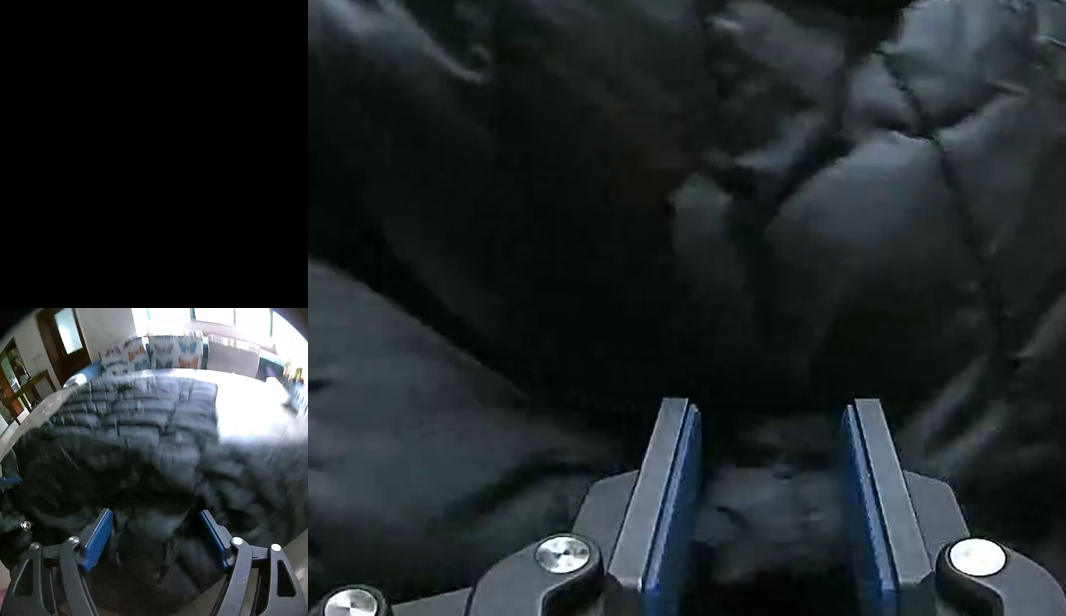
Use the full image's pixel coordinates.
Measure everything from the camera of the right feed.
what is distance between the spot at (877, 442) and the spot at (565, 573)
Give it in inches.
2.1 inches
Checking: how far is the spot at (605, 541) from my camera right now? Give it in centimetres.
8.5 centimetres
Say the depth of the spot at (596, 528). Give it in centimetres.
8.8 centimetres
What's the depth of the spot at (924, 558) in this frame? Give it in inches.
3.2 inches
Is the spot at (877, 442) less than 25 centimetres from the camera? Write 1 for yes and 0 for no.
1
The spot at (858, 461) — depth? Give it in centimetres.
10.4 centimetres
